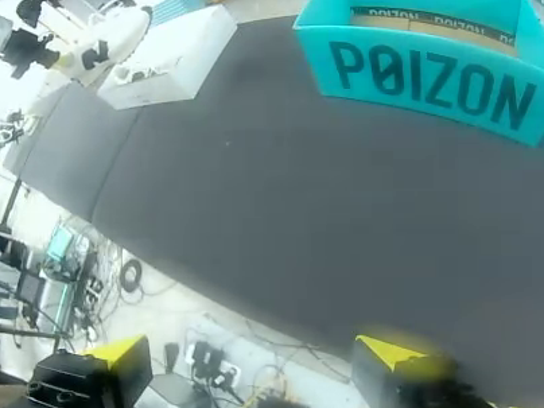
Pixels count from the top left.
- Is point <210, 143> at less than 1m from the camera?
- Yes.
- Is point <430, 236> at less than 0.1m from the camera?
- No.
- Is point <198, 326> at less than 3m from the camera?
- Yes.
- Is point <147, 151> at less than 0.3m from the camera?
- No.
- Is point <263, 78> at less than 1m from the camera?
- Yes.
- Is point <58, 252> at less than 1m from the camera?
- No.
